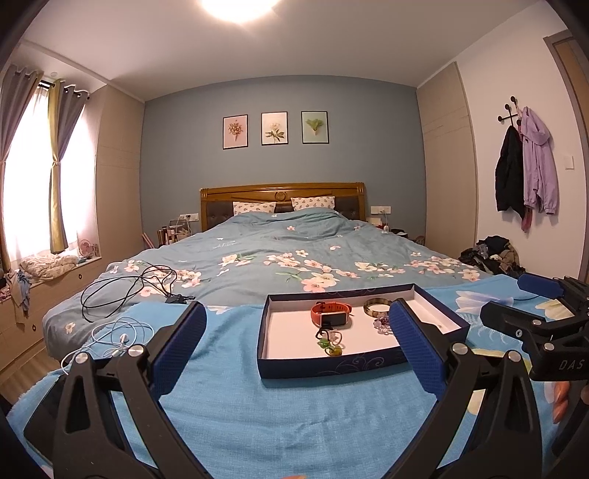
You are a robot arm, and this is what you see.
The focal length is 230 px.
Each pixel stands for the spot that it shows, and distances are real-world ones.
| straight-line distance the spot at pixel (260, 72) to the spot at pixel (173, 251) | 2.222 meters |
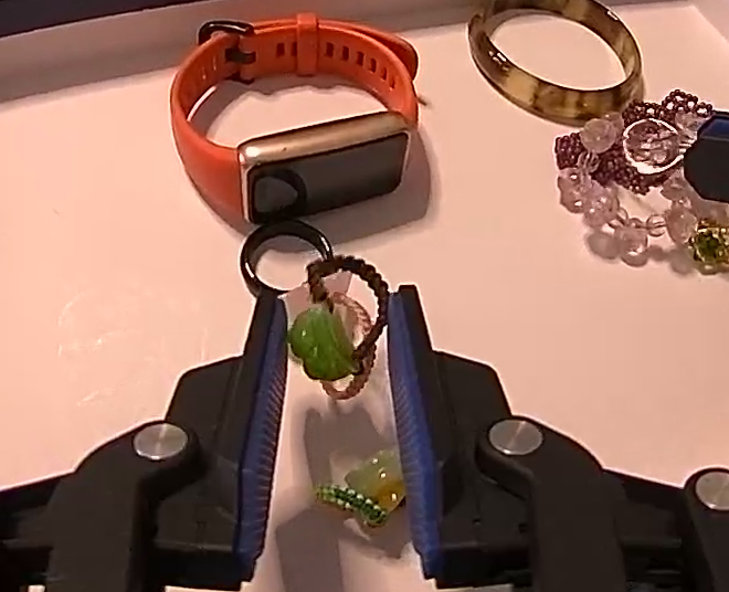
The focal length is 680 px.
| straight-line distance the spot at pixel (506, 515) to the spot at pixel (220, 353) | 0.090 meters |
